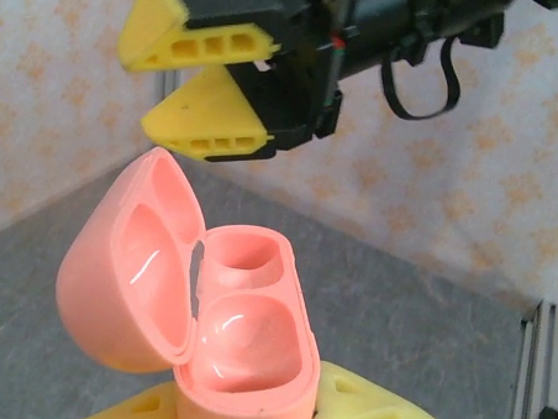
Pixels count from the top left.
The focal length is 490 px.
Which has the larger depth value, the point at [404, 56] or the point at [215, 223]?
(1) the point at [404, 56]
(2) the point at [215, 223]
2
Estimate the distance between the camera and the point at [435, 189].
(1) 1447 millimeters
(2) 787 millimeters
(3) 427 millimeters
2
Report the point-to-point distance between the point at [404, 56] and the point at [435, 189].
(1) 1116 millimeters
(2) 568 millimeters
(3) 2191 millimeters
2
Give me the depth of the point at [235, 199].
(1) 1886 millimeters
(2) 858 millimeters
2
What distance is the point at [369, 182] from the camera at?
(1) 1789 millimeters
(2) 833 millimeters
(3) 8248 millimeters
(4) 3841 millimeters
2
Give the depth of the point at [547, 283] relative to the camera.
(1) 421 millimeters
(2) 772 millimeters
2
